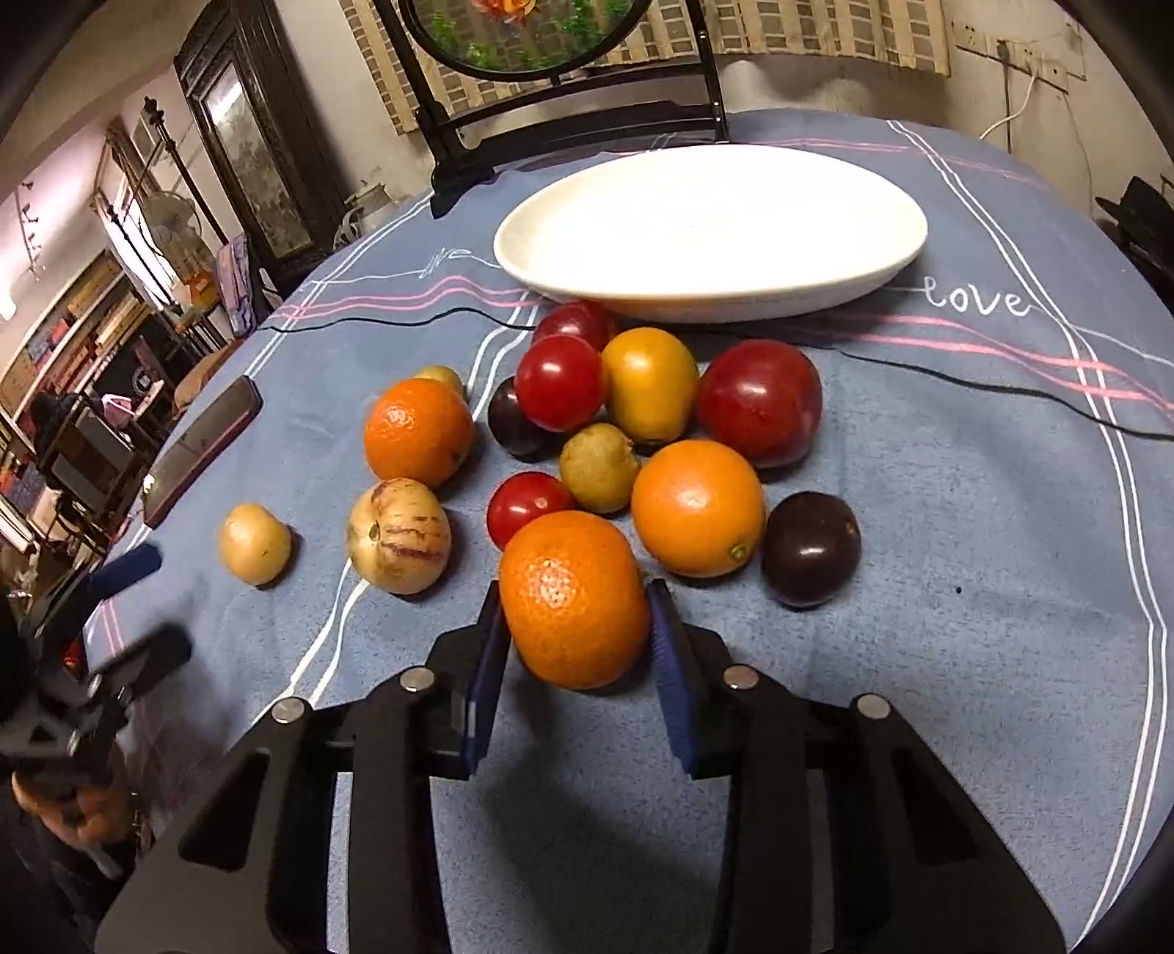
- What would you say the width of the orange is in millimetres? A rough figure will do.
- 31 millimeters
- Could you work out the distance between the white oval plate located at (704, 220) and the striped pale fruit located at (398, 533) in millimetres? A rough figure will do.
- 258 millimeters
- Distance of the white oval plate from the lens in millimetres? A rough figure will do.
- 250 millimeters
- Camera-wise, the orange or the striped pale fruit, which is closer?
- The orange
